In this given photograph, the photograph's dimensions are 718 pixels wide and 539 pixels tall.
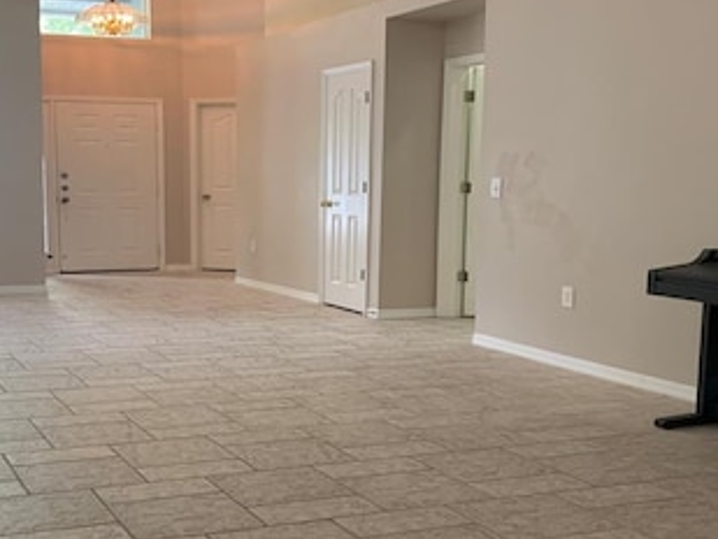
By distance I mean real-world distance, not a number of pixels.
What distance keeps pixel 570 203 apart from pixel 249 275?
4.61 meters

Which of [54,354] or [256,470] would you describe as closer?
[256,470]

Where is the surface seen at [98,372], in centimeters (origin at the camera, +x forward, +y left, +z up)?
(489, 134, -53)

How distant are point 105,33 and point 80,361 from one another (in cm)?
484

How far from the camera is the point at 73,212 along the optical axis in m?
9.96

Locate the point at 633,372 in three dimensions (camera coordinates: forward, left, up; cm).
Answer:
(487, -135, -51)

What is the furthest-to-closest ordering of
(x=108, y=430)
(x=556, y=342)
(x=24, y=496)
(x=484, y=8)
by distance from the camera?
(x=484, y=8) → (x=556, y=342) → (x=108, y=430) → (x=24, y=496)

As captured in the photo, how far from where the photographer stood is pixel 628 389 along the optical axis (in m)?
4.80

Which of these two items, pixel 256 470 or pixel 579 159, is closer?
pixel 256 470

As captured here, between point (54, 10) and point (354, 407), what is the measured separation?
7.11 m

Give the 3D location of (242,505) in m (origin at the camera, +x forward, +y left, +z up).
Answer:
(2.96, 0.36, -0.73)

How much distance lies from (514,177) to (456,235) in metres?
1.61

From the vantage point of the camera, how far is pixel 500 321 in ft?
19.0

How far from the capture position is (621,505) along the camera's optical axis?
3.09 m

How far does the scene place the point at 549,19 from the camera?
17.4 feet

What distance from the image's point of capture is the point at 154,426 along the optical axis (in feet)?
12.7

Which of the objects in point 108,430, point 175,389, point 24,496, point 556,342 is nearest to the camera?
point 24,496

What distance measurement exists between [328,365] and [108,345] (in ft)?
4.71

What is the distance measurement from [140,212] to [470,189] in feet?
14.5

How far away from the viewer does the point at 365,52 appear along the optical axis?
23.3 feet

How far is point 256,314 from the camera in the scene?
7171 millimetres

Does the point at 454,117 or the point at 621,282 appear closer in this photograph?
the point at 621,282

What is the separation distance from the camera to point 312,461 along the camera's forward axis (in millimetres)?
3458
